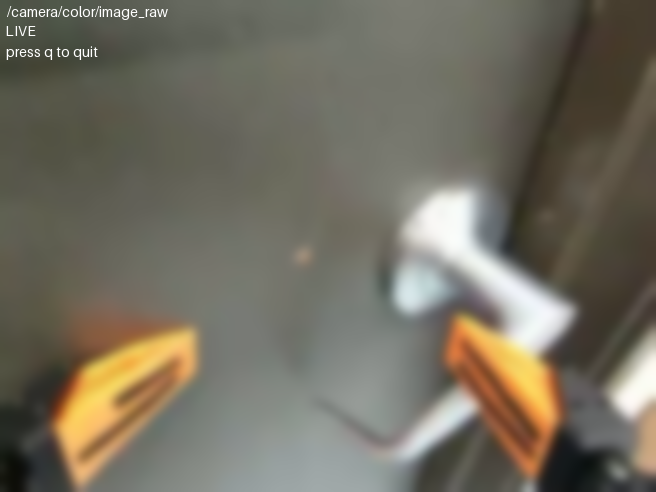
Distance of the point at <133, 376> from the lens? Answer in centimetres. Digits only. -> 13.8
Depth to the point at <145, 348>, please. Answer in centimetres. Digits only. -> 14.6
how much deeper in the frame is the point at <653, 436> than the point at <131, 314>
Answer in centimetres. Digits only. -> 78.6
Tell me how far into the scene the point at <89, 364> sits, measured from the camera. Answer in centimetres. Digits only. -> 13.2
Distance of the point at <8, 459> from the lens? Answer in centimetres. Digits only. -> 9.4
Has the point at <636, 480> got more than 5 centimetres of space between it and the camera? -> yes
